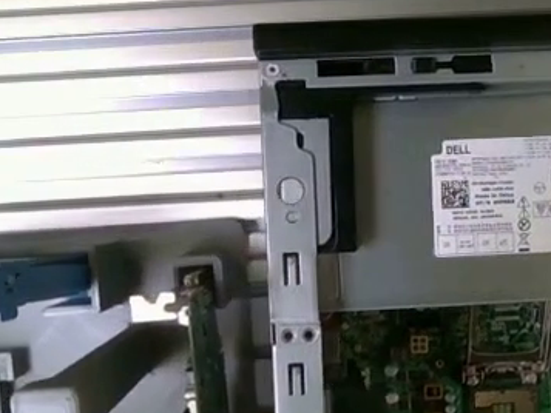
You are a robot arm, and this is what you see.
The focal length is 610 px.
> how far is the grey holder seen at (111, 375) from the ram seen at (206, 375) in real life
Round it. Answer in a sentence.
The distance is about 0.05 meters.
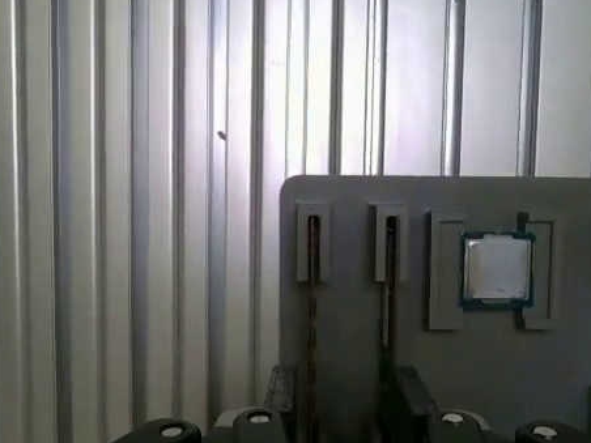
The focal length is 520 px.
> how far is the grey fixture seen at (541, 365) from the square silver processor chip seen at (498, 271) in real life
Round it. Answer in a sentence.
The distance is about 0.06 meters.
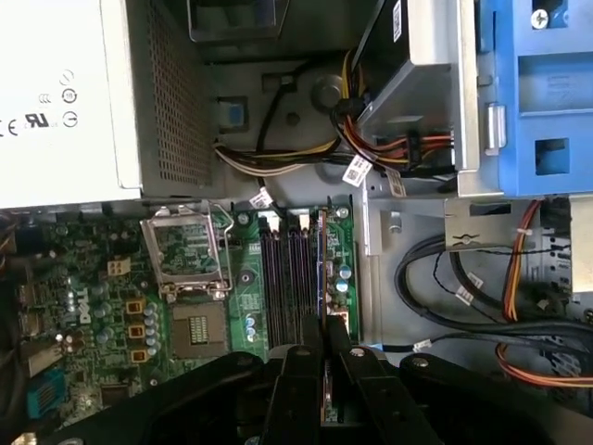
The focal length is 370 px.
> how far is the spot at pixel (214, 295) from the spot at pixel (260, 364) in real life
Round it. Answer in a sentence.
The distance is about 0.17 meters.
